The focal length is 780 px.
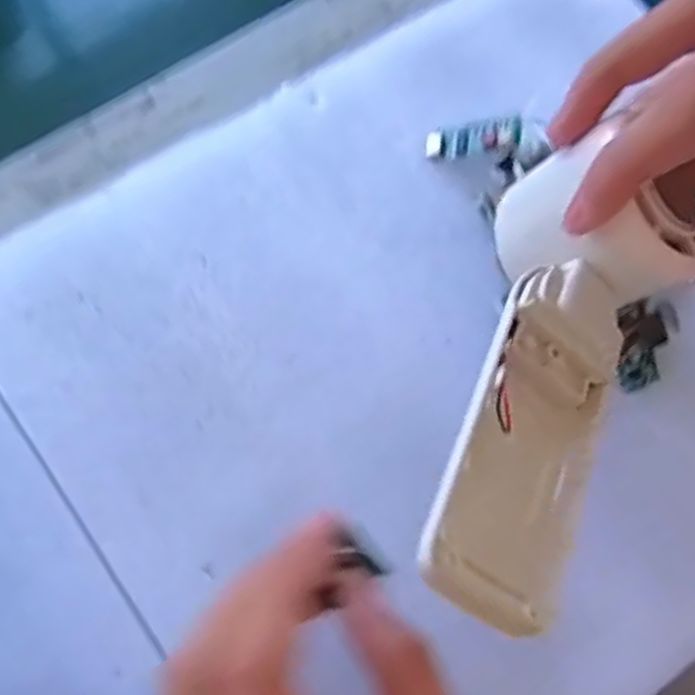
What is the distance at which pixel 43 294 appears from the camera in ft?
0.979

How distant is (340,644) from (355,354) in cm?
11.8

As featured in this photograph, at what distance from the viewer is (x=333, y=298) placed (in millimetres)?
300

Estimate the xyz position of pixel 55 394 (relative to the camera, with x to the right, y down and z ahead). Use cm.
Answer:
(-10.6, 1.7, 28.4)

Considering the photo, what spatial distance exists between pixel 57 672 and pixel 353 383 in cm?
13.9

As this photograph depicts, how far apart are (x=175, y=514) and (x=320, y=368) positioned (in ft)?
0.242

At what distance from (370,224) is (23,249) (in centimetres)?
13.4

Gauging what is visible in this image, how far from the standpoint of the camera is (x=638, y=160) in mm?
207

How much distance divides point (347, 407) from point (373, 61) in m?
0.166

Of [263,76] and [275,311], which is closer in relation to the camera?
[275,311]

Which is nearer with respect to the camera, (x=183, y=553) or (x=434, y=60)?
(x=183, y=553)

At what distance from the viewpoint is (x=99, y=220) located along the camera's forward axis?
0.311 meters

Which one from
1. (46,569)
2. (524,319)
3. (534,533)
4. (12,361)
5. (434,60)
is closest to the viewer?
(534,533)

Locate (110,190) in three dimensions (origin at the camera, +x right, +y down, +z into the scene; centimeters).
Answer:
(-9.4, -6.2, 31.9)

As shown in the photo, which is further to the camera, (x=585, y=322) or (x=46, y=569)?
(x=46, y=569)

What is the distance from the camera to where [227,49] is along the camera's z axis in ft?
1.296

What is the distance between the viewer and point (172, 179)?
32.1cm

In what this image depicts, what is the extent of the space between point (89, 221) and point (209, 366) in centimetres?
7.7

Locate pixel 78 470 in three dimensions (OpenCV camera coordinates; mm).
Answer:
(-94, 44, 273)

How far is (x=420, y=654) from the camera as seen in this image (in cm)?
20.4

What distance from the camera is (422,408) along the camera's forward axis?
27.8 centimetres

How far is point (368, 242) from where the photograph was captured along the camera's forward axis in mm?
311

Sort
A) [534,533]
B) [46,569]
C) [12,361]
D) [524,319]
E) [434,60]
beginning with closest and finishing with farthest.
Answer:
[534,533]
[524,319]
[46,569]
[12,361]
[434,60]
